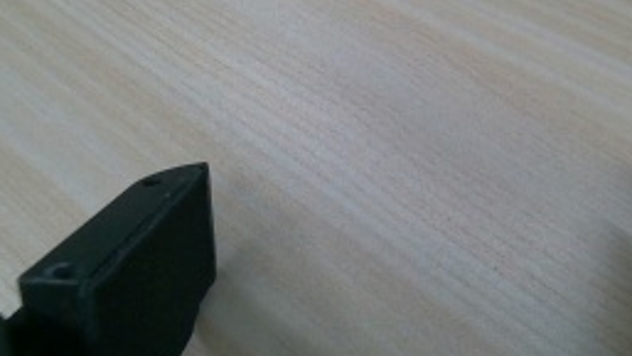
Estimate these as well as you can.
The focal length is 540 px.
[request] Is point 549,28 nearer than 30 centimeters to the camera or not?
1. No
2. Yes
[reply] 2
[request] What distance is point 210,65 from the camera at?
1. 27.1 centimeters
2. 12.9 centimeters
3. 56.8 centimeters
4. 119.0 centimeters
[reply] 2
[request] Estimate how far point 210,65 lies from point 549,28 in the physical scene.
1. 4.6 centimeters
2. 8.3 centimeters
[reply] 2
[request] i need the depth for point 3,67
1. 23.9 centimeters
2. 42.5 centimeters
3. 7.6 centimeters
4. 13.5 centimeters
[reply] 4
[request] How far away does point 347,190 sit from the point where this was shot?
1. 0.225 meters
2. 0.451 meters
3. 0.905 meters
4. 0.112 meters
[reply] 4
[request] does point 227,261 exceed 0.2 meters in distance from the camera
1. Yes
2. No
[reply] 2
